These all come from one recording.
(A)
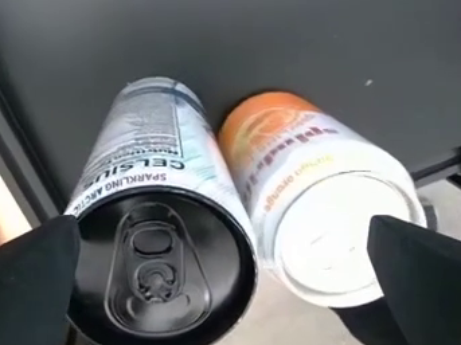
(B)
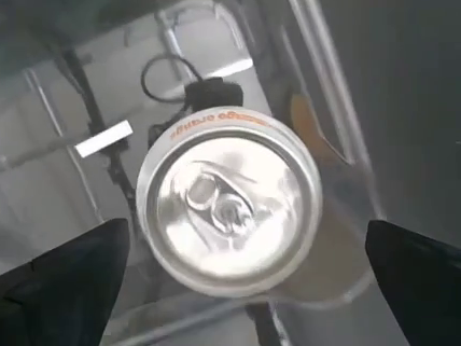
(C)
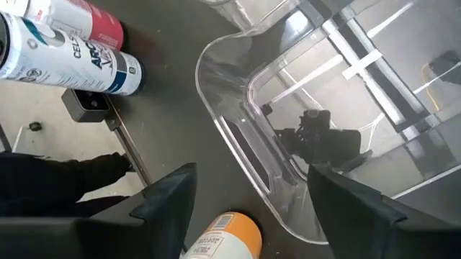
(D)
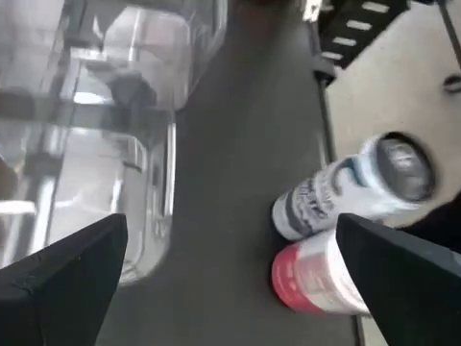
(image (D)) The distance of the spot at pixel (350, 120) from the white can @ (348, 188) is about 153 cm.
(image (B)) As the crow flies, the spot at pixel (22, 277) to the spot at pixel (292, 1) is 20 cm.
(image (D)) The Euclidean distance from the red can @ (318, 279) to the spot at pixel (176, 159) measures 20 cm.
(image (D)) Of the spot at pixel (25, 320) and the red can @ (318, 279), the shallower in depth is the spot at pixel (25, 320).
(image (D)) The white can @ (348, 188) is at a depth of 24 cm.
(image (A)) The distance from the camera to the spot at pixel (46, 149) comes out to 28 cm.
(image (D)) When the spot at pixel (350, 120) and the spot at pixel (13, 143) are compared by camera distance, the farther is the spot at pixel (350, 120).
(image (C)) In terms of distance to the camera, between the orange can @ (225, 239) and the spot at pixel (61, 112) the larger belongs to the spot at pixel (61, 112).
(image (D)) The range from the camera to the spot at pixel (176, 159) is 36 cm.
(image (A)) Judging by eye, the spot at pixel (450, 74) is 30 cm from the camera.
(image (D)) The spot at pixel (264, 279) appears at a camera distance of 35 cm.
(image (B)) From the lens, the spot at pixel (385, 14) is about 21 cm away.
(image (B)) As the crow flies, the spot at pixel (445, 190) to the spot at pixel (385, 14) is 12 cm.
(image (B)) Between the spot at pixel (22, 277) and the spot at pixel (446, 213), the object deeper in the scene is the spot at pixel (446, 213).
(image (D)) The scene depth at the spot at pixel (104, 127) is 34 cm.
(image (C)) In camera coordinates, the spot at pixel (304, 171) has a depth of 26 cm.
